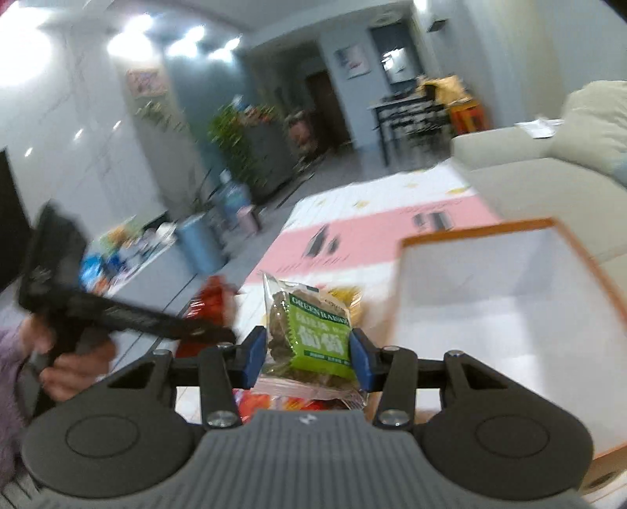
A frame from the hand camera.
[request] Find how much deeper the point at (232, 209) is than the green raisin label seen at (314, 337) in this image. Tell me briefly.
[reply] Around 2.66 metres, I think.
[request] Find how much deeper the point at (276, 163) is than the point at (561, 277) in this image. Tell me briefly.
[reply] Around 3.35 metres, I think.
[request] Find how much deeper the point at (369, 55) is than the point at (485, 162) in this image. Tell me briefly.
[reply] Around 3.06 metres, I think.
